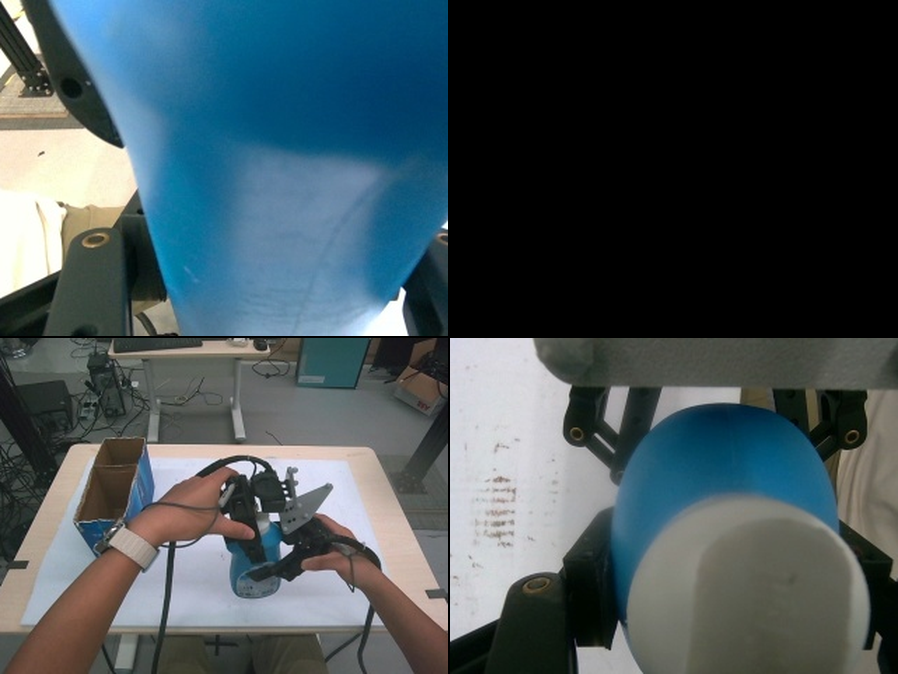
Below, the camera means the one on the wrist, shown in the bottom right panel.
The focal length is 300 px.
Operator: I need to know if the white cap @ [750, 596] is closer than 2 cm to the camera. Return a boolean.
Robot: False
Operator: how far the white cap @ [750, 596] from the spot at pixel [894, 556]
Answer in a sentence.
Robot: The distance separating the white cap @ [750, 596] and the spot at pixel [894, 556] is roughly 39.1 cm.
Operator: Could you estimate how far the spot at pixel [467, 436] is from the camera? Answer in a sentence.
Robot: The depth of the spot at pixel [467, 436] is 31.1 cm.
